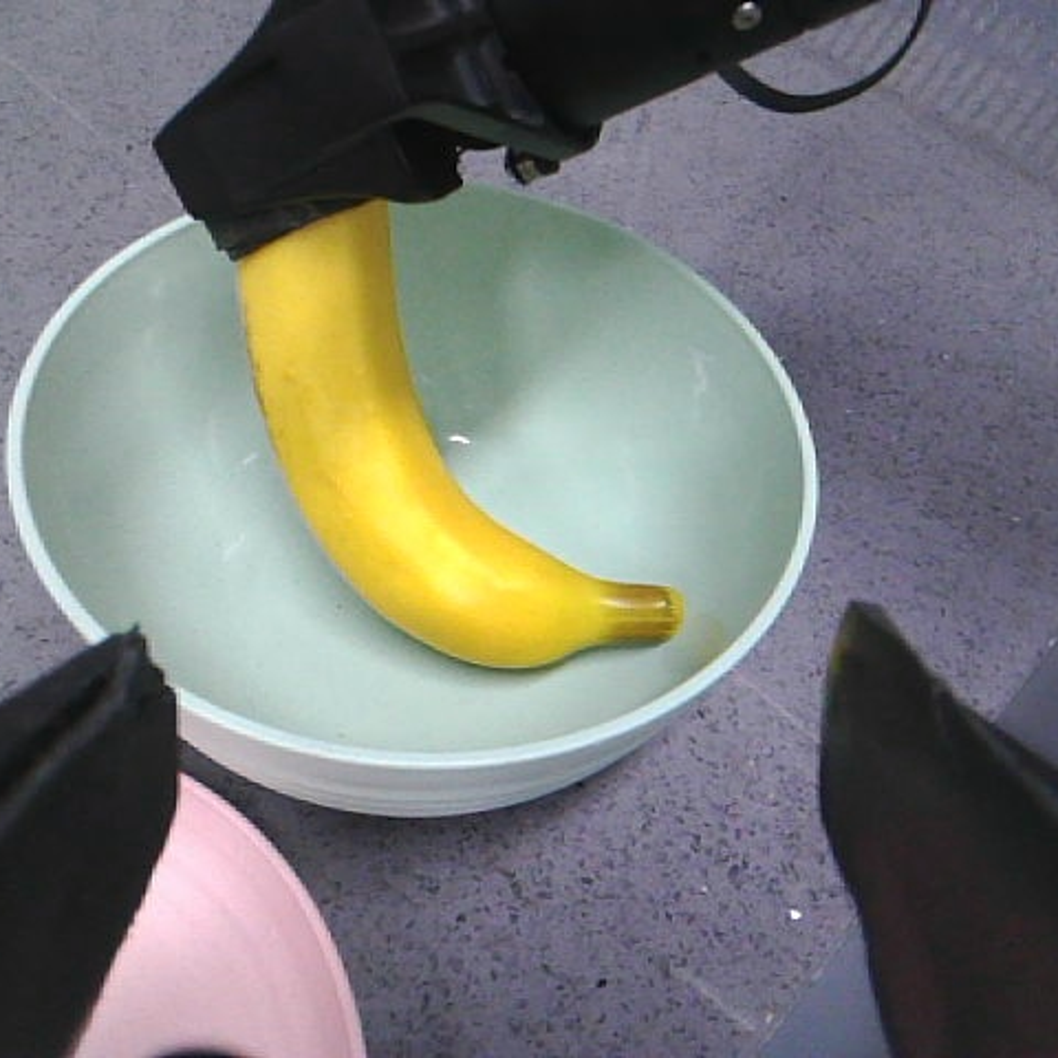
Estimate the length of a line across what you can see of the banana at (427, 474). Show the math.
Physical size ~ 13.3 cm
Edges: (260, 250), (563, 656)
Apparent size = sqrt((563 - 260)**2 + (656 - 250)**2) = 507 px
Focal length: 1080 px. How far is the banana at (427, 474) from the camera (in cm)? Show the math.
Depth = focal length * physical size / apparent size = 1080 * 13.3 / 507 = 28.3 cm
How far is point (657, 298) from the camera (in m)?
0.323
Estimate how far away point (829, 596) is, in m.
0.368
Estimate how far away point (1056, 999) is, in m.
0.074
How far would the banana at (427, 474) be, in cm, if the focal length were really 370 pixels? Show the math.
Depth = focal length * physical size / apparent size = 370 * 13.3 / 507 = 9.7 cm
